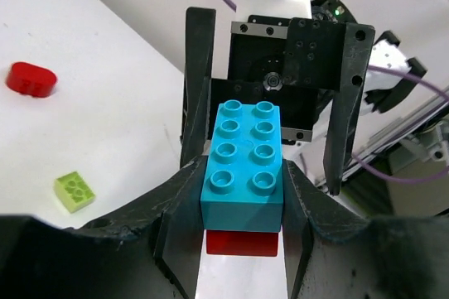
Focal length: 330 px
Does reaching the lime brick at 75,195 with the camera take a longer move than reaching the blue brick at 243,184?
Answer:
yes
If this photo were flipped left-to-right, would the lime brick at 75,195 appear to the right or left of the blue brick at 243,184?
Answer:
right
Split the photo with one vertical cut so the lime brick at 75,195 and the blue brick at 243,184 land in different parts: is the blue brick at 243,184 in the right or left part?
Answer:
right
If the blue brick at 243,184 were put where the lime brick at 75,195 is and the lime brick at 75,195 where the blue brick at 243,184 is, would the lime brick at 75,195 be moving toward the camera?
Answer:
yes
